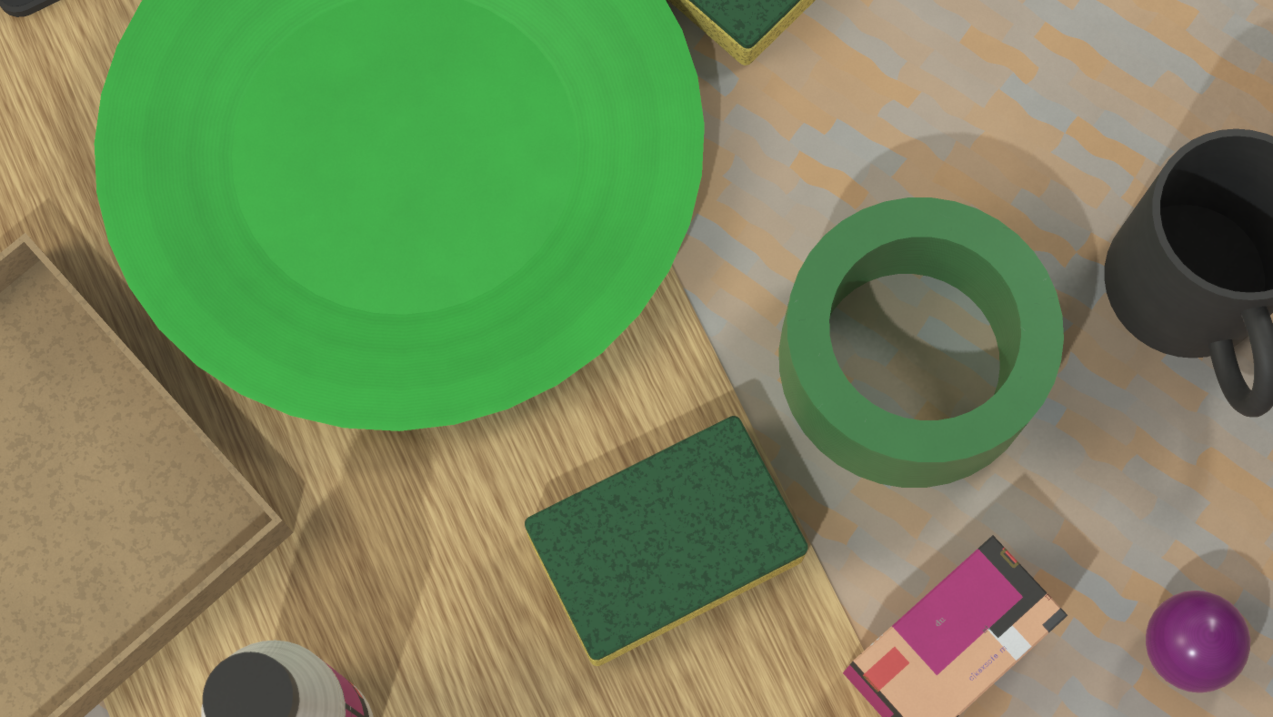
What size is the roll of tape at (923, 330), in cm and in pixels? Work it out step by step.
Real size ~ 11.7 cm
Edges: (825, 454), (1007, 226)
Size in the image = sqrt((1007 - 825)**2 + (454 - 226)**2) = 292 px
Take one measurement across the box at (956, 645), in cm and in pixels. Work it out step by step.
Real size ~ 4.1 cm
Edges: (917, 602), (991, 685)
Size in the image = sqrt((991 - 917)**2 + (685 - 602)**2) = 111 px
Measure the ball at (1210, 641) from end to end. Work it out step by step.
Real size ~ 3.9 cm
Edges: (1146, 641), (1249, 641)
Size in the image = 1249 - 1146 = 103 px
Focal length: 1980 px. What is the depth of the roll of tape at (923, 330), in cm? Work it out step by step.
Distance from the camera = focal length * real size / size in the image = 1980 * 11.7 / 292 = 79.3 cm
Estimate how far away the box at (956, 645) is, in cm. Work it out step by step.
Distance from the camera = focal length * real size / size in the image = 1980 * 4.1 / 111 = 73.1 cm
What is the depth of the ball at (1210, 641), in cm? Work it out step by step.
Distance from the camera = focal length * real size / size in the image = 1980 * 3.9 / 103 = 75.0 cm
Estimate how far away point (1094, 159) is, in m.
0.853
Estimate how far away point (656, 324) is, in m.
0.832
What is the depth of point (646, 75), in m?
0.846
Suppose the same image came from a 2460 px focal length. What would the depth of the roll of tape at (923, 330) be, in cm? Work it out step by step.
Distance from the camera = focal length * real size / size in the image = 2460 * 11.7 / 292 = 98.6 cm
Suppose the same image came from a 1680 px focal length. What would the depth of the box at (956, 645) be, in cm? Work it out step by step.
Distance from the camera = focal length * real size / size in the image = 1680 * 4.1 / 111 = 62.1 cm
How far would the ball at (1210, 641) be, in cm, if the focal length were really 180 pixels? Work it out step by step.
Distance from the camera = focal length * real size / size in the image = 180 * 3.9 / 103 = 6.8 cm
